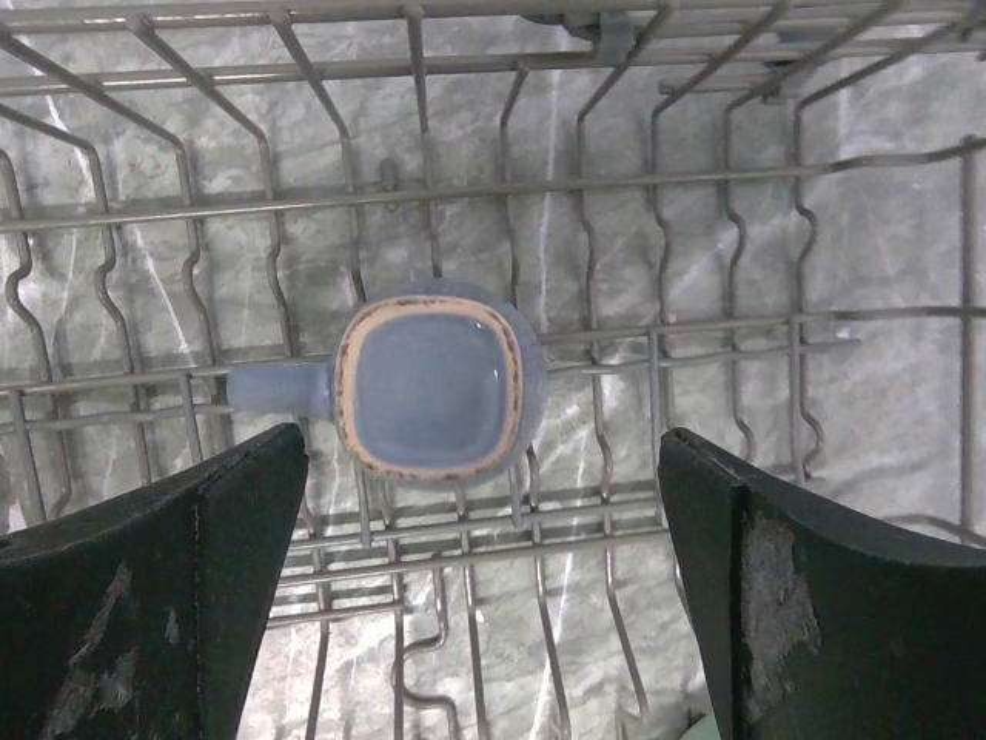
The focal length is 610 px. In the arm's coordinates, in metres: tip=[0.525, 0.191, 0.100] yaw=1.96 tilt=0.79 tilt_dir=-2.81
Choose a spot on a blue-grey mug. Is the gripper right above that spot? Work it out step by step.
Blue-grey mug: pixel (432, 386)
Going straight down, the gripper lands at: (491, 434)
Gap right in the picture: about -0.014 m
Gap up in the picture: about 0.013 m
Picture right, in the arm's axes = (cos(yaw), sin(yaw)) = (cos(1.96), sin(1.96)) = (-0.379, 0.925)
Picture up, in the arm's axes = (-sin(yaw), cos(yaw)) = (-0.925, -0.379)
Move = gap right * picture right + gap up * picture up = -0.014 * (-0.379, 0.925) + 0.013 * (-0.925, -0.379) = (-0.007, -0.018) m
Target = tip + move = (0.525, 0.191) + (-0.007, -0.018) = (0.518, 0.173) m
Distance to move = sqrt((-0.007)^2 + (-0.018)^2) = 0.019 m
Lined up (within 0.02 m)? 0.019 < 0.02, so yes
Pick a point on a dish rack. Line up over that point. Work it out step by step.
Dish rack: pixel (740, 185)
Going straight down, the gripper lands at: (491, 434)
Gap right in the picture: about 0.103 m
Gap up in the picture: about 0.080 m
Picture right, in the arm's axes = (cos(yaw), sin(yaw)) = (cos(1.96), sin(1.96)) = (-0.379, 0.925)
Picture up, in the arm's axes = (-sin(yaw), cos(yaw)) = (-0.925, -0.379)
Move = gap right * picture right + gap up * picture up = 0.103 * (-0.379, 0.925) + 0.080 * (-0.925, -0.379) = (-0.113, 0.065) m
Target = tip + move = (0.525, 0.191) + (-0.113, 0.065) = (0.412, 0.256) m
Distance to move = sqrt((-0.113)^2 + 0.065^2) = 0.130 m
Lined up already (within 0.02 m)? 0.130 >= 0.02, so no
